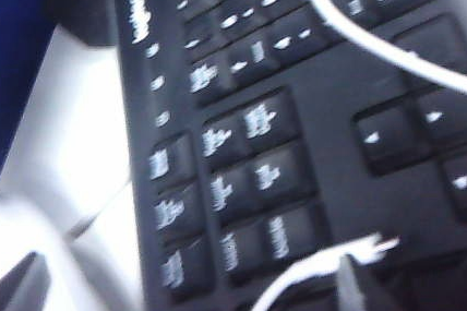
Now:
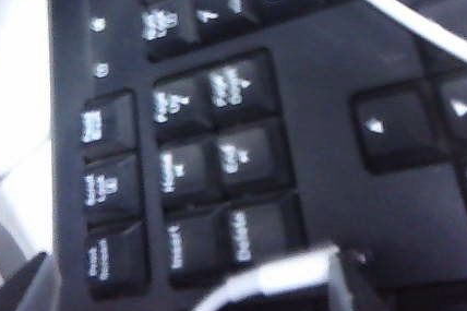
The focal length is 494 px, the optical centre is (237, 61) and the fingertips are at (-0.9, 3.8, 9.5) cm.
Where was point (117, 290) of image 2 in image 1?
[191, 293]
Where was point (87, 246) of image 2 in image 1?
[164, 260]
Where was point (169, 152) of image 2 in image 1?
[220, 176]
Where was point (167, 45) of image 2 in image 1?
[210, 92]
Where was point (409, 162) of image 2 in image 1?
[401, 163]
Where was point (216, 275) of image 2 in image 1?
[263, 272]
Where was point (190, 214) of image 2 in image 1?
[239, 225]
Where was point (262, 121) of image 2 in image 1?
[287, 144]
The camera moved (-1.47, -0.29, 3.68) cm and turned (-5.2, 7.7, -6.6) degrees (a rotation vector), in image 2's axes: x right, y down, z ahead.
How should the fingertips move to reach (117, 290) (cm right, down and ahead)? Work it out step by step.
In image 1: (191, 293)
Lens distortion: small
Without the rotation = (191, 293) rotated by (5.2, -7.7, 6.6) degrees = (102, 235)
Shift in y = 235 - 290 = -55 px
Pixels from centre = 235 - 61 = 174 px
Depth = (focal length * move down - pixels from centre * move ahead) / shift = (494 * (-0.29) - 174 * 3.68) / (-55) = (-143.26 - 640.32) / (-55) = -783.58 / (-55) = 14.2 cm
Right of the camera = (x - centre x) * depth / focal length = (117 - 237) * 14.2 / 494 = -3.4 cm
Down from the camera = (y - centre y) * depth / focal length = (290 - 61) * 14.2 / 494 = 6.6 cm
Offset = (right, down, depth) - fingertips = (-3.4, 6.6, 14.2) - (-0.9, 3.8, 9.5) = (-2.5, 2.8, 4.7) cm
If I closed now, would that point be between the fingertips? no
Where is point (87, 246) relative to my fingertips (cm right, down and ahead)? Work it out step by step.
In image 1: (164, 260)
Lens distortion: small
Without the rotation = (164, 260) rotated by (5.2, -7.7, 6.6) degrees = (78, 202)
Shift in y = 202 - 246 = -44 px
Pixels from centre = 202 - 61 = 141 px
Depth = (focal length * move down - pixels from centre * move ahead) / shift = (494 * (-0.29) - 141 * 3.68) / (-44) = (-143.26 - 518.88) / (-44) = -662.14 / (-44) = 15.0 cm
Right of the camera = (x - centre x) * depth / focal length = (87 - 237) * 15.0 / 494 = -4.6 cm
Down from the camera = (y - centre y) * depth / focal length = (246 - 61) * 15.0 / 494 = 5.6 cm
Offset = (right, down, depth) - fingertips = (-4.6, 5.6, 15.0) - (-0.9, 3.8, 9.5) = (-3.7, 1.8, 5.5) cm
If I closed now, would that point be between the fingertips? no
